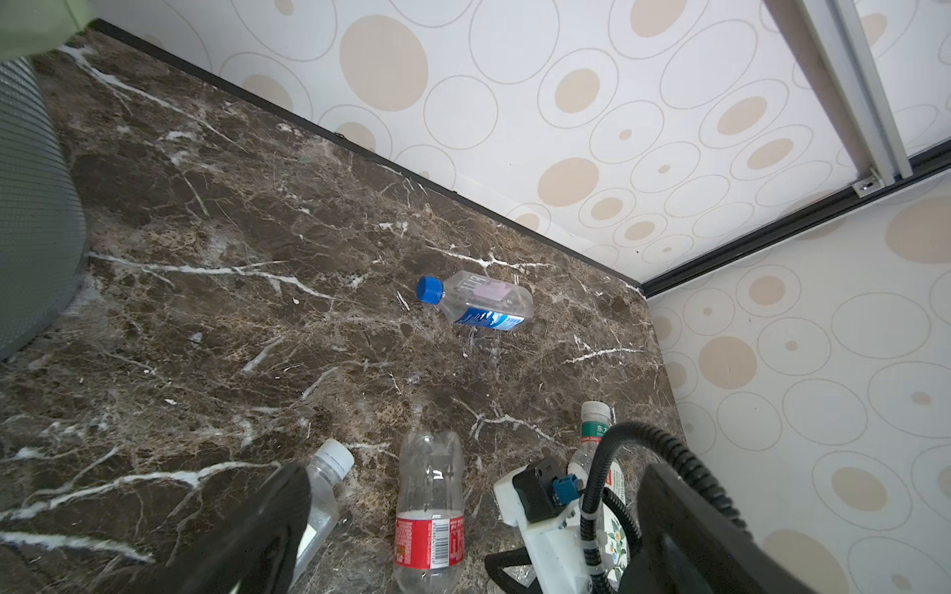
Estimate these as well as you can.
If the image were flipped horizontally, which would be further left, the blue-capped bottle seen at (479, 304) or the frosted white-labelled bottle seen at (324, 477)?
the blue-capped bottle
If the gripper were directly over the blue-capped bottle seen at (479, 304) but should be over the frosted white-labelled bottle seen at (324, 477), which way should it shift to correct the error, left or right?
left
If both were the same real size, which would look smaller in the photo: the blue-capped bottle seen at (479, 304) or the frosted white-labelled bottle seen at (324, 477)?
the blue-capped bottle
